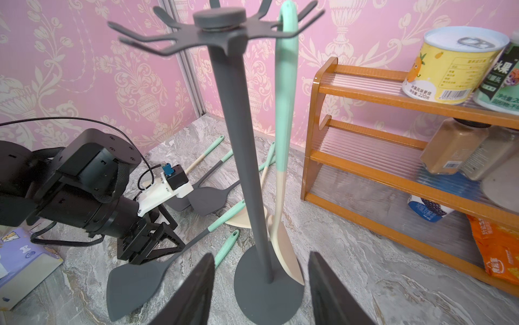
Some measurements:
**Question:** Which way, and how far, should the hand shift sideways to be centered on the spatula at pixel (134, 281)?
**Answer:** The lateral offset of the spatula at pixel (134, 281) from the gripper fingertips is 26.6 cm left.

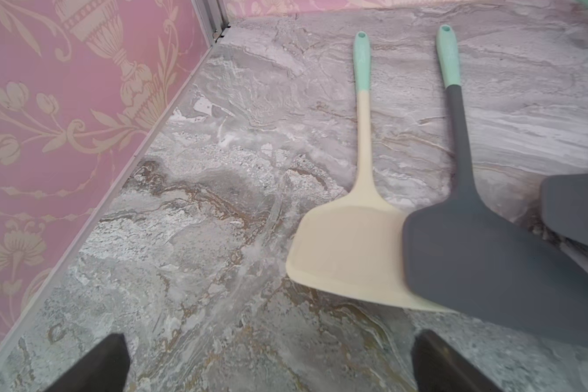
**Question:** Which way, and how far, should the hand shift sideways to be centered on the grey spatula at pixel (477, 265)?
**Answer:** The lateral offset of the grey spatula at pixel (477, 265) from the gripper fingertips is 10.4 cm right.

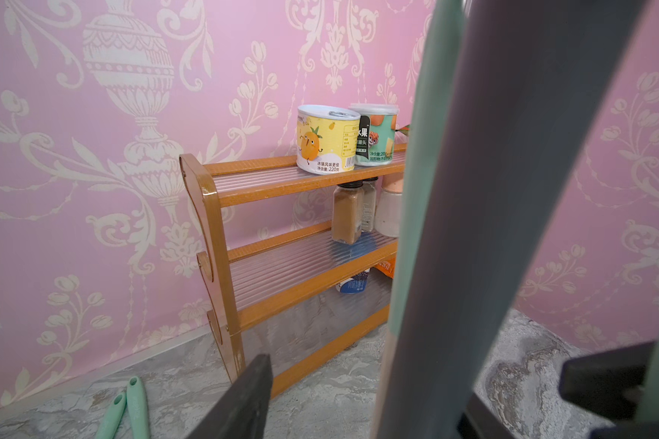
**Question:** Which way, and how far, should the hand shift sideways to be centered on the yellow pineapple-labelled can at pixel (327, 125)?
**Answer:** The lateral offset of the yellow pineapple-labelled can at pixel (327, 125) from the gripper fingertips is 2.3 cm left.

